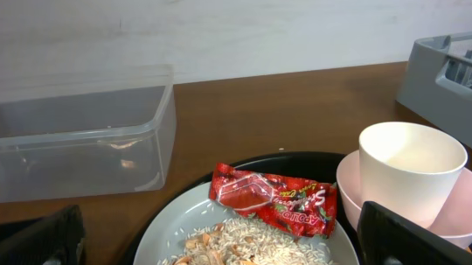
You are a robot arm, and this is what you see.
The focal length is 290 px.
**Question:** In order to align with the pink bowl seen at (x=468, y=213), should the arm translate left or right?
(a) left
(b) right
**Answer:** b

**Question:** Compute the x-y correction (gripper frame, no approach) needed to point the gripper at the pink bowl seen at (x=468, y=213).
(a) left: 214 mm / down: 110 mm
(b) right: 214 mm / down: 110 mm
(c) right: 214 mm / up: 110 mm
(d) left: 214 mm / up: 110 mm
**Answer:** b

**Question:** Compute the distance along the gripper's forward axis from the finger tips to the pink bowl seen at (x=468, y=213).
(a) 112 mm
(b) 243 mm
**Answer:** a

